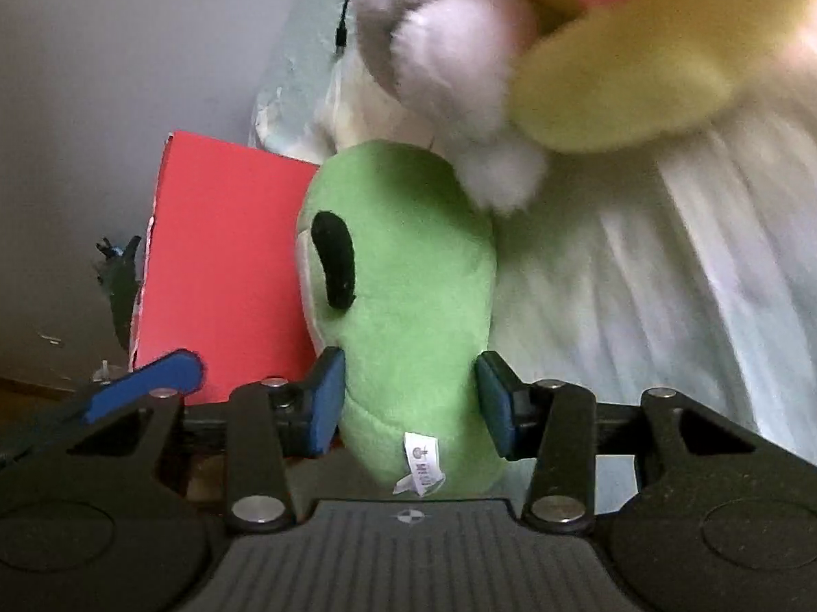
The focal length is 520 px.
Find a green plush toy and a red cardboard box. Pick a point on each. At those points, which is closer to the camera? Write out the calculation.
Green plush toy: pixel (395, 250), depth ≈ 15.3 cm
Red cardboard box: pixel (219, 283), depth ≈ 27.8 cm
Depths: 15.3 < 27.8
Closer: green plush toy
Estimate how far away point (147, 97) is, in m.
0.77
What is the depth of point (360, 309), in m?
0.14
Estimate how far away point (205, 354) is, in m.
0.25
